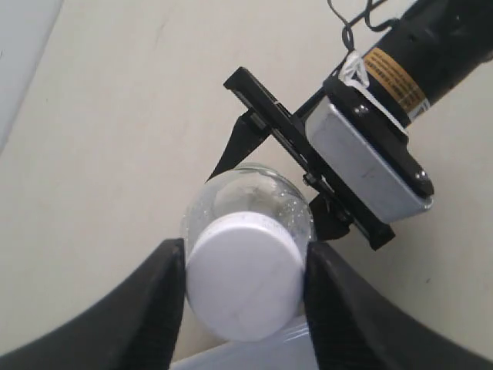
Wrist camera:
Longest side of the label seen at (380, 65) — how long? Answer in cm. about 5.1 cm
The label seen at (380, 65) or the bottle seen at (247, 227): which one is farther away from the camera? the label
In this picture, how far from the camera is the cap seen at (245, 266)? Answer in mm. about 98 mm
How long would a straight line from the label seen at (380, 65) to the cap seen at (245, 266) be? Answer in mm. about 185 mm
